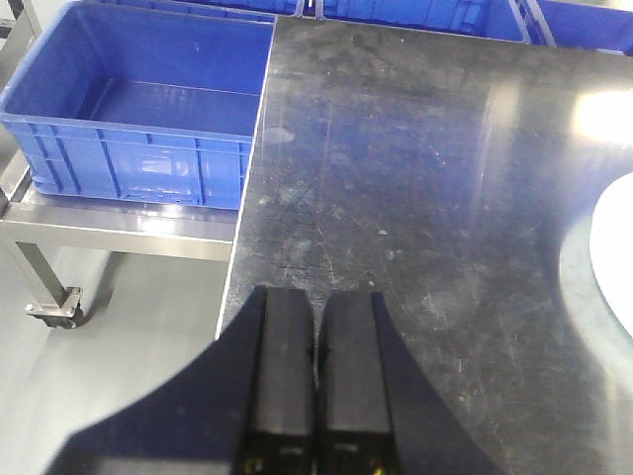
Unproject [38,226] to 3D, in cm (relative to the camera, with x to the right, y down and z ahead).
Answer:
(-42.3, 1.6, 77.8)

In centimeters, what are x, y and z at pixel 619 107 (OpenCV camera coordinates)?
(27.4, -9.5, 43.2)

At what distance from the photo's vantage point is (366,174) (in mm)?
354

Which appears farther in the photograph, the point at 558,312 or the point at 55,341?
the point at 55,341

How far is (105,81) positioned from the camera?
39.76 inches

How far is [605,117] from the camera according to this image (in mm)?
422

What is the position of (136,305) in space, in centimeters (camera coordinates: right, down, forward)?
(-40.7, 21.5, 118.3)

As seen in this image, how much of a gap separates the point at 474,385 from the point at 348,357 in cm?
19.8

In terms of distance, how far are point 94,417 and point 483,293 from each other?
0.950m

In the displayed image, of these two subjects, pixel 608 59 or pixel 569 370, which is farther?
pixel 608 59

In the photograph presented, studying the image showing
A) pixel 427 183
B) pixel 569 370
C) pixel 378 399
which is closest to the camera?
pixel 378 399

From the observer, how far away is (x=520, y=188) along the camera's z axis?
0.358 m

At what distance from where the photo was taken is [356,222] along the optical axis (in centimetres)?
32.5

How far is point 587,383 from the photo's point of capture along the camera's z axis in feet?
0.878

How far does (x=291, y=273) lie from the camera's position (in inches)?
11.67

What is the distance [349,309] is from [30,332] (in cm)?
121.8

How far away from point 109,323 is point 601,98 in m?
1.072

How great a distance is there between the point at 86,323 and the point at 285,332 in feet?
3.874

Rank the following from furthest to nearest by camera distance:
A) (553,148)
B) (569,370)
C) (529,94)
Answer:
1. (529,94)
2. (553,148)
3. (569,370)

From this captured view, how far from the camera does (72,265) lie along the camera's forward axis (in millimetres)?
1235

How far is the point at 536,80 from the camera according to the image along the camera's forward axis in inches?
17.63

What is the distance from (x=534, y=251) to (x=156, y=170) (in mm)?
596

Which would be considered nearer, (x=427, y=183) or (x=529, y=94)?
(x=427, y=183)
